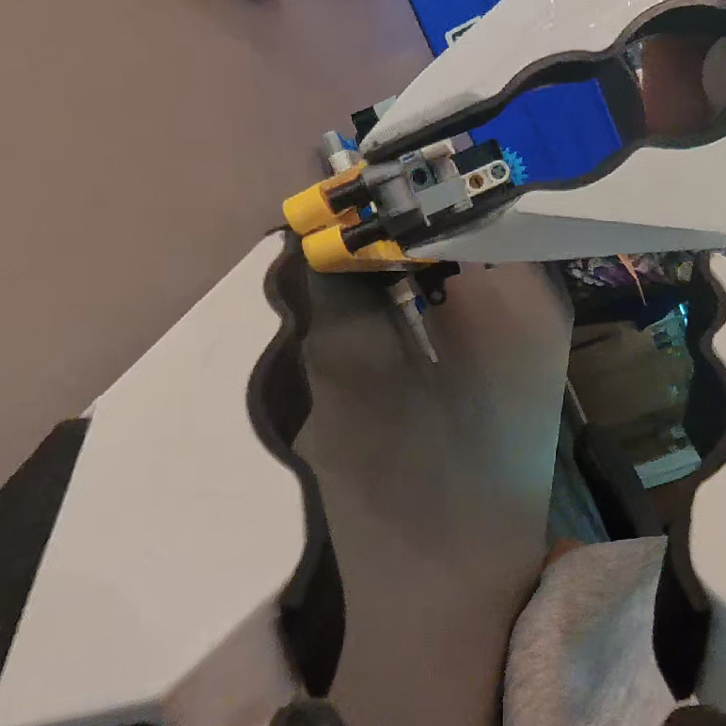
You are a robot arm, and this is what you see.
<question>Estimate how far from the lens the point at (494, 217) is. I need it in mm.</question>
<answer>138 millimeters</answer>
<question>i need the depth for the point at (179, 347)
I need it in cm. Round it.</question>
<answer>11 centimeters</answer>
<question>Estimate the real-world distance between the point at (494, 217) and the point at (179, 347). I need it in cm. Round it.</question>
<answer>6 centimeters</answer>
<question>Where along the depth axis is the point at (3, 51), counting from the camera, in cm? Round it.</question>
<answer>15 centimeters</answer>
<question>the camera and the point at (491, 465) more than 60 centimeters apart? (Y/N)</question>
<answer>N</answer>
